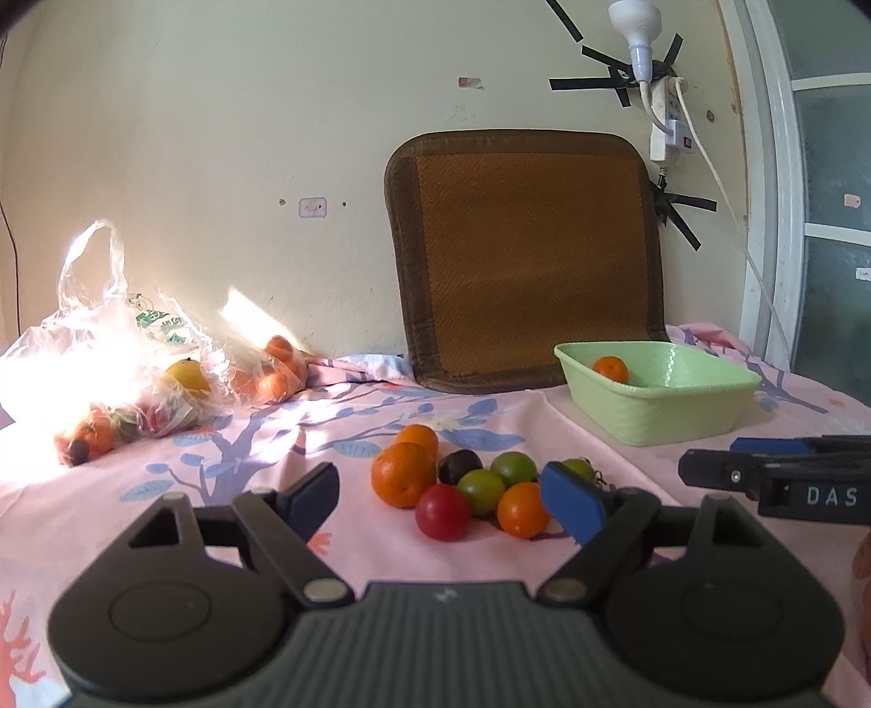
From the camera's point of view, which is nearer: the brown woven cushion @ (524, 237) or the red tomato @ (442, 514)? red tomato
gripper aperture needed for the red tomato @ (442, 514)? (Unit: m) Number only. 0.029
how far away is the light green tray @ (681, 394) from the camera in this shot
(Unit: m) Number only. 0.269
